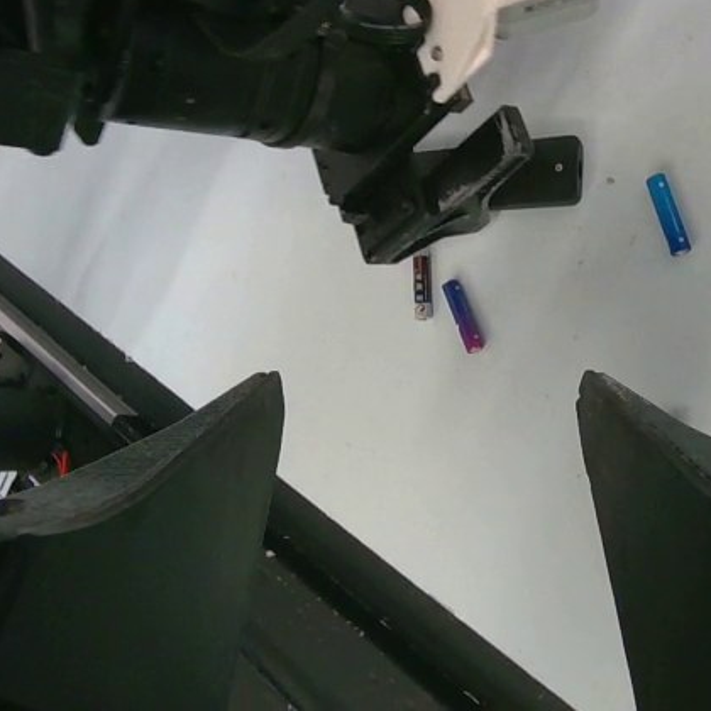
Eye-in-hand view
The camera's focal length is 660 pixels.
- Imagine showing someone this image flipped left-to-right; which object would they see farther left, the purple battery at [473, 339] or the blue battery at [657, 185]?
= the blue battery
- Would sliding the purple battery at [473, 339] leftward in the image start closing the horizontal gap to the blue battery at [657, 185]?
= no
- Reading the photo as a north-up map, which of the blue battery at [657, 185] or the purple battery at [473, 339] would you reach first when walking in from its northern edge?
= the blue battery
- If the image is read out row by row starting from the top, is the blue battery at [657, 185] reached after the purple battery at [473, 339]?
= no
